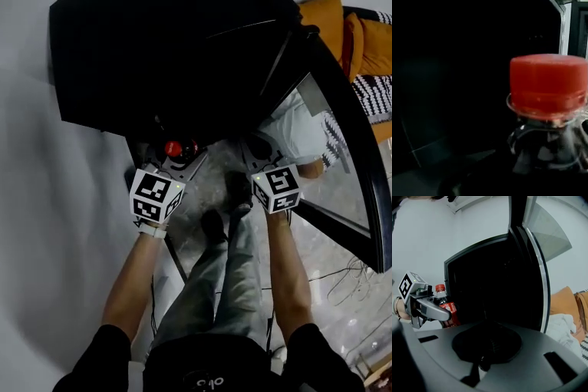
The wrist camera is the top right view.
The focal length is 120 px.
Find the distance between the surface at (565, 1) and the surface at (585, 21). Tell me briefly.
approx 7.1 centimetres
What's the distance from my viewpoint to the surface at (565, 1)? Tell me briefly.
It's 19.2 centimetres away.
I'd like the distance from the camera to the surface at (575, 12). Tell me briefly.
I'd say 18.0 centimetres.
Estimate how far from the lens the surface at (585, 21) is. Tell me briefly.
Roughly 17.9 centimetres from the viewpoint.
So how far is the surface at (587, 14) from the surface at (575, 12)? Tell me briefly.
3.0 centimetres or so.
How far away does the surface at (587, 14) sit from the point where this was shot? Tell me briefly.
Roughly 16.7 centimetres from the viewpoint.
